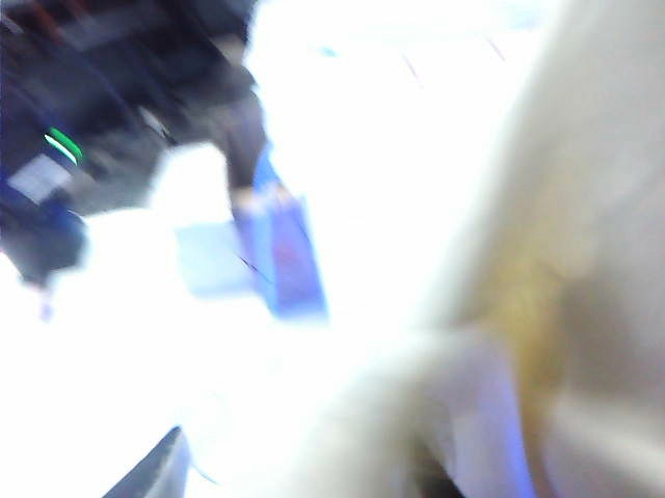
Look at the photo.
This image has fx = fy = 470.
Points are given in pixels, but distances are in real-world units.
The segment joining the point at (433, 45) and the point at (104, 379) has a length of 18 inches.
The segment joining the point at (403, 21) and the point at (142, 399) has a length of 17 inches.
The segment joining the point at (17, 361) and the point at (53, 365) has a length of 1 inch.
